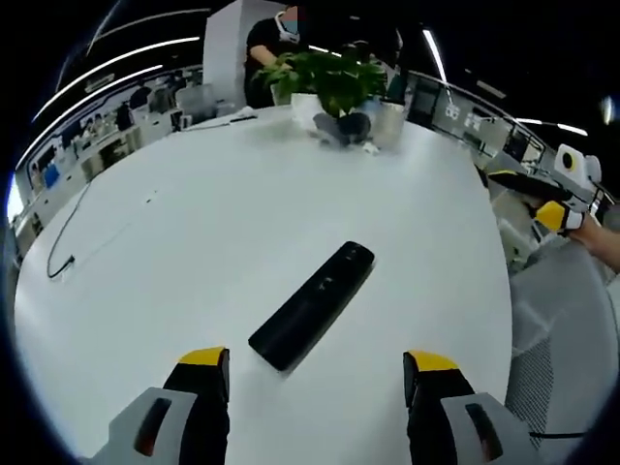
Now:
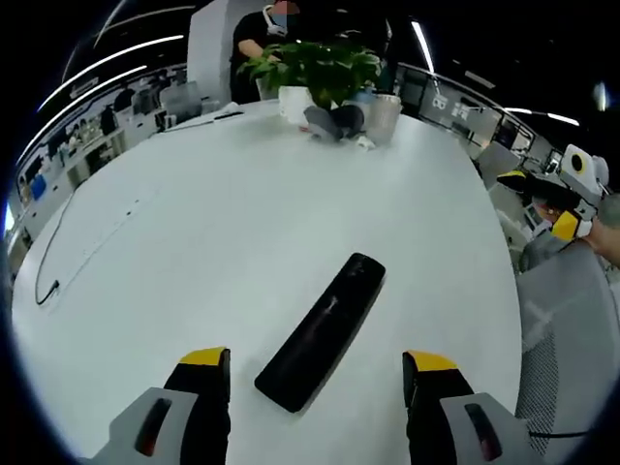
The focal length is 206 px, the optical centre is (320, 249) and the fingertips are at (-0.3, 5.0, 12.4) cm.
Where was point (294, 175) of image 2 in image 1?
[302, 176]
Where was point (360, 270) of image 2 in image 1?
[353, 255]
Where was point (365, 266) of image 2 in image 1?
[357, 253]
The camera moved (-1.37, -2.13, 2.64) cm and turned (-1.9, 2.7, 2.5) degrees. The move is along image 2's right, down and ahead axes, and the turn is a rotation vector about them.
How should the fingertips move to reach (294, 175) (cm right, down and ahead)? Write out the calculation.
Match in image 1: (302, 176)
Lens distortion: small
With the camera's turn undone = (302, 176) rotated by (1.9, -2.7, -2.5) degrees = (289, 169)
Parallax in y = 169 - 175 = -6 px, too small to triangulate
Estimated depth ≈ 31.3 cm
Right of the camera ≈ -4.1 cm
Down from the camera ≈ -11.8 cm
Offset = (right, down, depth) - fingertips = (-4.1, -11.8, 31.3) - (-0.3, 5.0, 12.4) = (-3.8, -16.8, 18.9) cm
Would the fingertips close on that exact spot? no
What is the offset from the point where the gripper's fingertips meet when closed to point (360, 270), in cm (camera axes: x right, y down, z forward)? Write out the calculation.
Match in image 1: (353, 255)
Lens distortion: small
With the camera's turn undone = (353, 255) rotated by (1.9, -2.7, -2.5) degrees = (343, 247)
Parallax in y = 247 - 270 = -23 px
Pixels from centre = 247 - 249 = -2 px
Depth = (focal length · move down - pixels from centre · move ahead) / parallax = (206 · (-2.13) - (-2) · 2.64) / (-23) = (-438.78 - (-5.28)) / (-23) = -433.5 / (-23) = 18.8 cm
Right of the camera = (x - centre x) · depth / focal length = (360 - 320) · 18.8 / 206 = 3.7 cm
Down from the camera = (y - centre y) · depth / focal length = (270 - 249) · 18.8 / 206 = 1.9 cm
Offset = (right, down, depth) - fingertips = (3.7, 1.9, 18.8) - (-0.3, 5.0, 12.4) = (4.0, -3.1, 6.4) cm
Would the fingertips close on that exact spot? no
